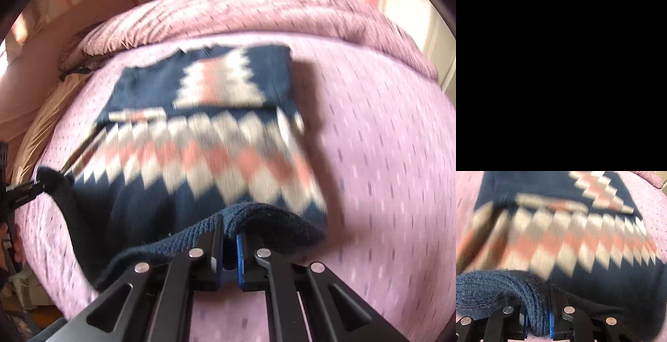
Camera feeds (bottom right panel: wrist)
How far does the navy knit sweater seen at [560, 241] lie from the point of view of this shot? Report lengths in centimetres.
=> Somewhere near 24 cm.
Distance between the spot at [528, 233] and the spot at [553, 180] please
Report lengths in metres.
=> It's about 0.17 m.
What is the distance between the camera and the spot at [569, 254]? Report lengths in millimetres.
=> It's 238 mm away.
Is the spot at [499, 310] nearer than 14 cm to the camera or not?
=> yes
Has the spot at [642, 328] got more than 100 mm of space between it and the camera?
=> yes
